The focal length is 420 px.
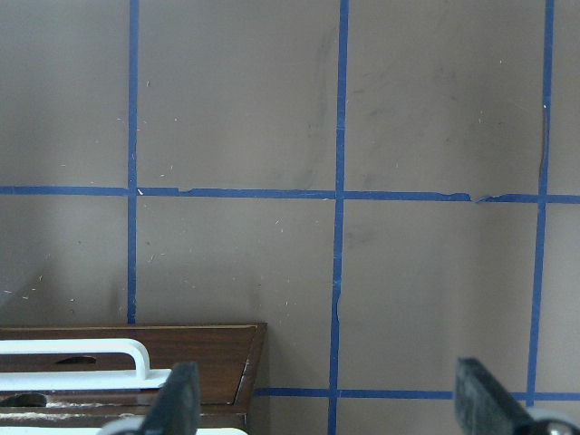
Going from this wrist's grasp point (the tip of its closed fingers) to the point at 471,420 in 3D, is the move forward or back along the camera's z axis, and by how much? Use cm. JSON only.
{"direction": "back", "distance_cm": 2.8}

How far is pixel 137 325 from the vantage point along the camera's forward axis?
50.3cm

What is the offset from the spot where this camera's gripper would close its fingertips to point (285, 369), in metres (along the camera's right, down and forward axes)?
(-0.020, 0.125, 0.351)

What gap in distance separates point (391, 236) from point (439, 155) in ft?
0.365

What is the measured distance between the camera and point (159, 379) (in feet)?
1.173

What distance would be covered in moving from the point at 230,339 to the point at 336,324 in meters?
0.129

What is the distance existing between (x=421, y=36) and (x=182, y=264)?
0.386 meters

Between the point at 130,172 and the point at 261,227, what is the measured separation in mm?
168

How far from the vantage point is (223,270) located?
1.655 ft

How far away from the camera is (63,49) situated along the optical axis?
0.488m

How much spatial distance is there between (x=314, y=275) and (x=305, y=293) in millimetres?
23

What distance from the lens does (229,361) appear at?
405 mm

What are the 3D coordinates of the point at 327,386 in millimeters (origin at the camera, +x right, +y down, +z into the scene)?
(44, 205, 513)

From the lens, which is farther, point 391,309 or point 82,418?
point 391,309

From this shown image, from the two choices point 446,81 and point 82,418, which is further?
point 446,81

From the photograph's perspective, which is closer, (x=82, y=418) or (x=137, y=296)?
(x=82, y=418)

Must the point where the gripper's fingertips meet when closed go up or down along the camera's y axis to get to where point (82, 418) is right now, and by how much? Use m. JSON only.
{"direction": "down", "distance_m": 0.082}

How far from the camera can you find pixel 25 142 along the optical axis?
0.496 meters

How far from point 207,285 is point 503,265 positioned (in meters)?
0.354

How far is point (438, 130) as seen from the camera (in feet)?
1.613

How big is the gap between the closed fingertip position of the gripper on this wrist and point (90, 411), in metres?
0.225

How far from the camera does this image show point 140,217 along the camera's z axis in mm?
501

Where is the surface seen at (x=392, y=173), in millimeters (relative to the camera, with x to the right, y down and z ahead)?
(120, -53, 495)

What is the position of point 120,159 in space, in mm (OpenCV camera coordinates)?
(-201, -69, 496)

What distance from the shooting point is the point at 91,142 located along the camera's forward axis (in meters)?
0.495
